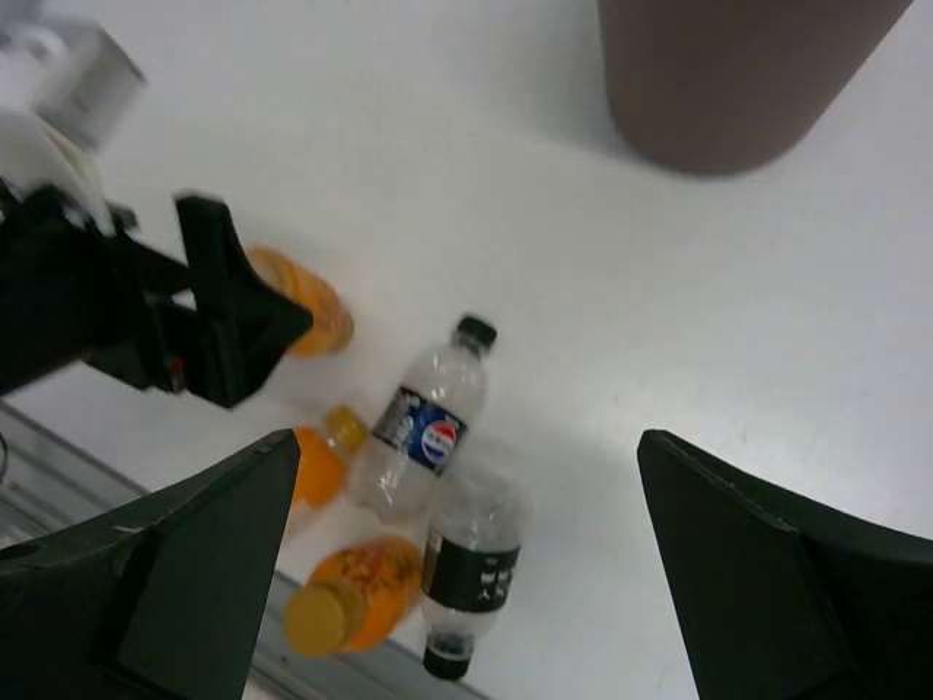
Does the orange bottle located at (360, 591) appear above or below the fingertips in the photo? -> The orange bottle located at (360, 591) appears below the fingertips in the photo.
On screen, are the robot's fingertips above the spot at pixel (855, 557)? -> Yes.
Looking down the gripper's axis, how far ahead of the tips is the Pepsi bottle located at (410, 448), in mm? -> That'd be 124 mm.
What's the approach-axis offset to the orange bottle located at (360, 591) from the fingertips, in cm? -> Around 3.8 cm forward.
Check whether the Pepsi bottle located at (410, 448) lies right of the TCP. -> no
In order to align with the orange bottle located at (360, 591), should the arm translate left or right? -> Should be left.
